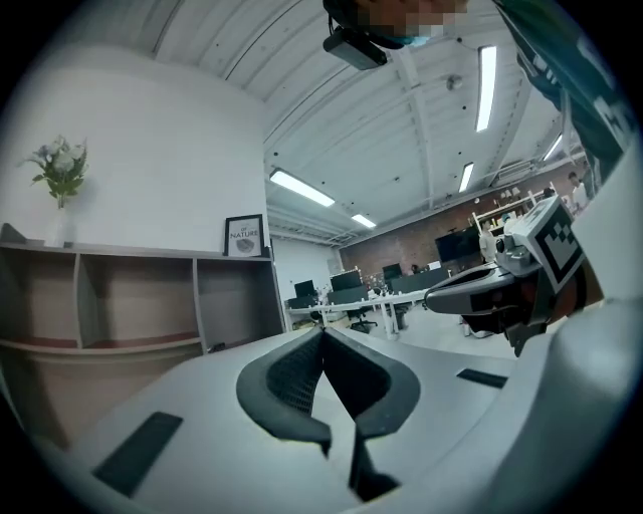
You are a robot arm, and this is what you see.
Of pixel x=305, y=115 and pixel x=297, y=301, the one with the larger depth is pixel x=297, y=301.
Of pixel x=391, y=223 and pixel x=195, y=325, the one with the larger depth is pixel x=391, y=223.
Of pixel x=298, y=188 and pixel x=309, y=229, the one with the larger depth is pixel x=309, y=229.
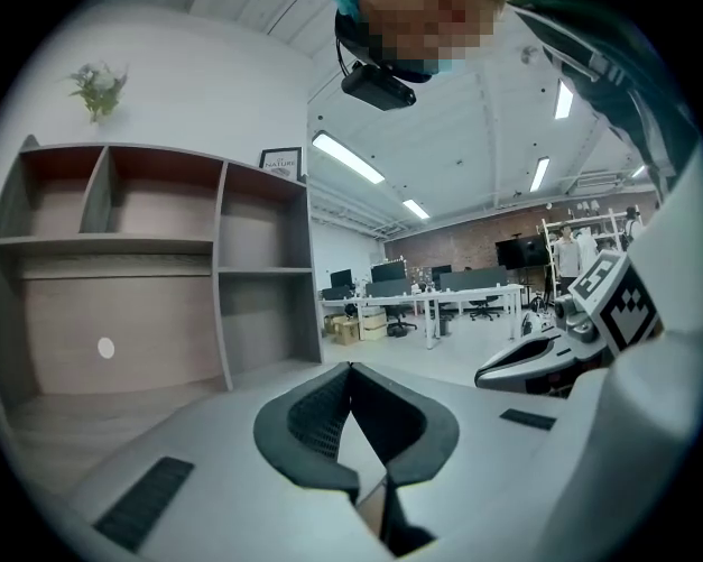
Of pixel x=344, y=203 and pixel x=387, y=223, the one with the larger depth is pixel x=387, y=223.
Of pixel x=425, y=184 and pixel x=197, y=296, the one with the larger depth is pixel x=425, y=184.
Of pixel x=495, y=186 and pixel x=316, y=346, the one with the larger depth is pixel x=495, y=186.
